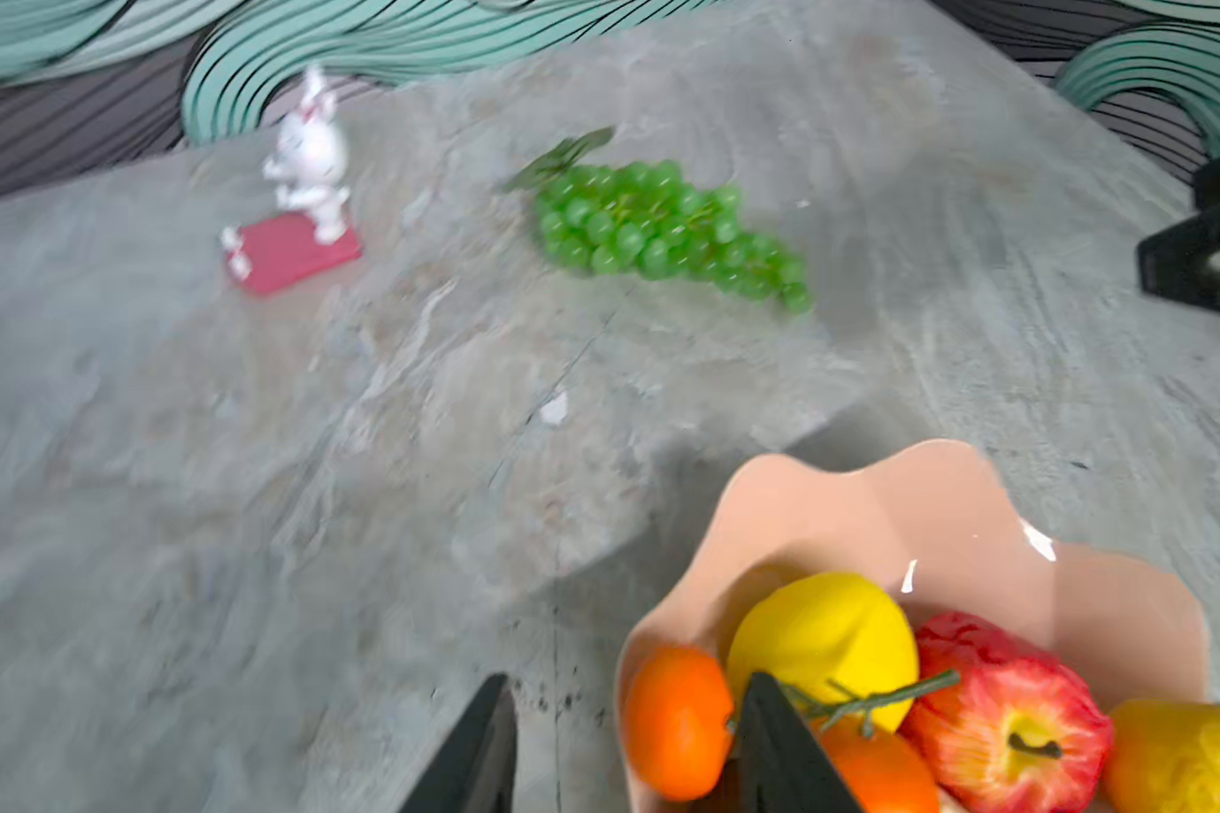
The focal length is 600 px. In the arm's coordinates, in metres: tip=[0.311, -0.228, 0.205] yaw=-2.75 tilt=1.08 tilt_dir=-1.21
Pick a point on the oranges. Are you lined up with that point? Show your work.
Oranges: at (676, 718)
Going straight down, the gripper lands at: (590, 764)
Offset right in the image ≈ 0.025 m
Offset up in the image ≈ 0.008 m
Image right, in the arm's axes = (cos(yaw), sin(yaw)) = (cos(-2.75), sin(-2.75)) = (-0.924, -0.382)
Image up, in the arm's axes = (-sin(yaw), cos(yaw)) = (0.382, -0.924)
Move = offset right × image right + offset up × image up = 0.025 × (-0.924, -0.382) + 0.008 × (0.382, -0.924) = (-0.020, -0.017) m
New position = tip + move = (0.311, -0.228) + (-0.020, -0.017) = (0.291, -0.245) m
Length of the move = √((-0.020)² + (-0.017)²) = 0.026 m
Lined up (within 0.02 m)? 0.026 ≥ 0.02, so no
